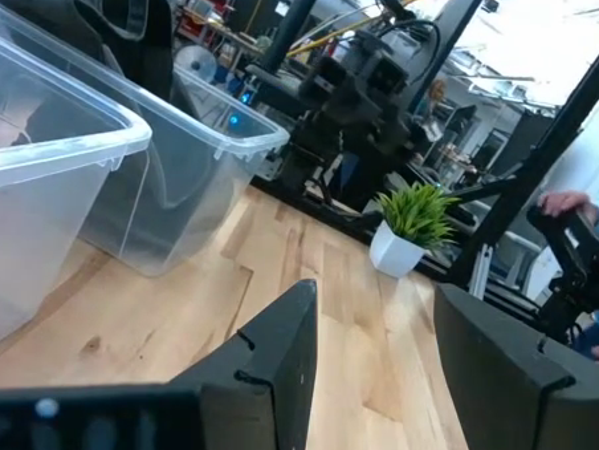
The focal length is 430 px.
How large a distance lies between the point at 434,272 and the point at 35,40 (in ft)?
2.150

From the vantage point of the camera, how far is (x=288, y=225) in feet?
2.180

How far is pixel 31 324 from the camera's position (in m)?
0.296

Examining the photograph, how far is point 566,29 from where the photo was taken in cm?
358.1

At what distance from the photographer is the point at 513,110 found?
3.573 meters

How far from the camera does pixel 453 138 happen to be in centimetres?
367.0

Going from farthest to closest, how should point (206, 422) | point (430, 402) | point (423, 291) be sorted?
point (423, 291), point (430, 402), point (206, 422)

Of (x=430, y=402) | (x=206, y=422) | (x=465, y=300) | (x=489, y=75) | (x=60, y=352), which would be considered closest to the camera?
(x=206, y=422)

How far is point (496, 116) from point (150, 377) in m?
3.920

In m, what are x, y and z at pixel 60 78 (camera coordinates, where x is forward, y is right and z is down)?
(0.268, -0.141, -0.086)

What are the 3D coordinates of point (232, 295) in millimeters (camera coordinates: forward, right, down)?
(433, -65, 70)

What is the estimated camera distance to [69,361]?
285 mm

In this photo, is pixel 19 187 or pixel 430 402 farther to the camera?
pixel 430 402

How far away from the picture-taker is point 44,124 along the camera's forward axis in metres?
0.280

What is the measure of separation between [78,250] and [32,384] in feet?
0.474

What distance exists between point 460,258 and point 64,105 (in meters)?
0.676

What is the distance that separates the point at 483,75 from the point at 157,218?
4.198 meters

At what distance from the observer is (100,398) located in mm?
37

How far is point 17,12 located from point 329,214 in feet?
1.633

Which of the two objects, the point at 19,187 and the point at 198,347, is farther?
the point at 198,347

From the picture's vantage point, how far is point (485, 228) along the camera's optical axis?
0.750 m

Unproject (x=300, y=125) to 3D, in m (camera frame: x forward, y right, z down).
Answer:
(0.710, 0.003, -0.163)

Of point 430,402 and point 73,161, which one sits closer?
point 73,161
